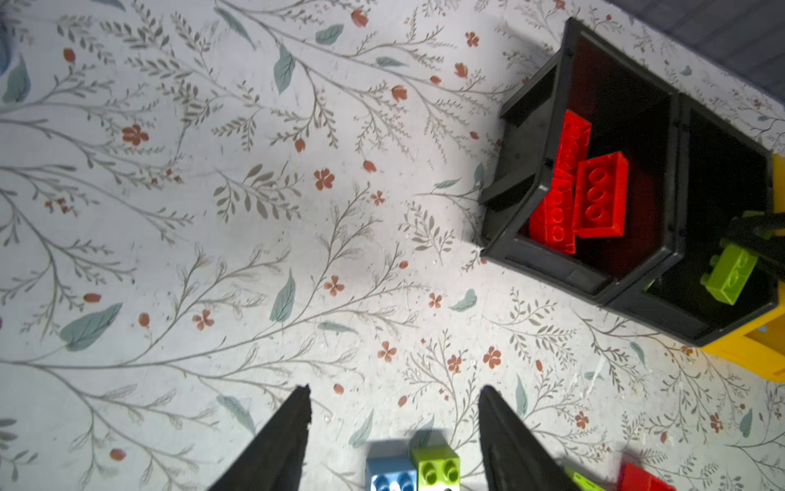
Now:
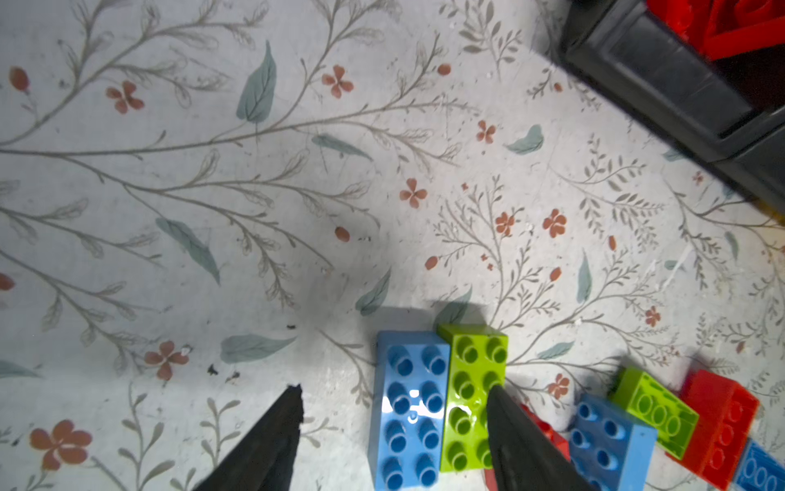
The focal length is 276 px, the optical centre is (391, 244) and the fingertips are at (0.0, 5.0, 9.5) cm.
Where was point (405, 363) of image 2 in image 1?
[385, 489]
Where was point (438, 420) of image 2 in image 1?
out of view
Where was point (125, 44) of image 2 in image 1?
[206, 287]
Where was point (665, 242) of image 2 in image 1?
[581, 358]
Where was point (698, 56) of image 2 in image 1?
[563, 256]
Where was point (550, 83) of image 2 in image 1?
[478, 259]
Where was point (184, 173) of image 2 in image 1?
[236, 362]
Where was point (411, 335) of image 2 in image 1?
[390, 462]
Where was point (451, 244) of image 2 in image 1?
[416, 384]
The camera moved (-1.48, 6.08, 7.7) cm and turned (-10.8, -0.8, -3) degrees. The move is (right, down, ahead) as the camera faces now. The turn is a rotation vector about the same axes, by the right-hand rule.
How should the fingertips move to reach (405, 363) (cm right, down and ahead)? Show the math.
Same point in image 1: (385, 489)
Lens distortion: small, but non-square pixels can throw off triangulation
Estimated depth ~ 12.4 cm
Right of the camera ~ 0.6 cm
Down from the camera ~ 5.0 cm
From the fingertips = (right, down, depth) - fingertips = (0.6, 5.0, 12.4) - (0.0, 5.0, 9.5) = (0.6, 0.0, 2.9) cm
Would the fingertips close on that exact spot? no
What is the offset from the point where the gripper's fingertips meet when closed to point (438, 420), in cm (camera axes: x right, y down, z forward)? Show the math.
Same point in image 1: out of view, so can't triangulate
Estimated depth ~ 13.0 cm
Right of the camera ~ 2.2 cm
Down from the camera ~ 7.7 cm
From the fingertips = (right, down, depth) - fingertips = (2.2, 7.7, 13.0) - (0.0, 5.0, 9.5) = (2.2, 2.7, 3.5) cm
Would the fingertips close on that exact spot? no
